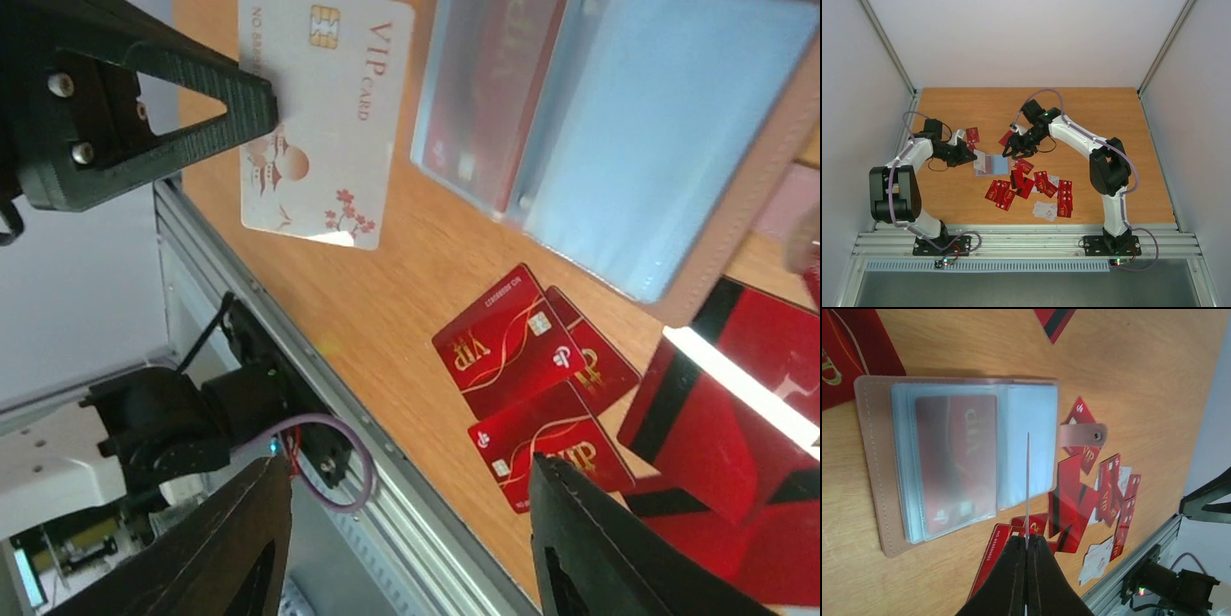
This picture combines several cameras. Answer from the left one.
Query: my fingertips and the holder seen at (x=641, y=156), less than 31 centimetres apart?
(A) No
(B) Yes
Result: B
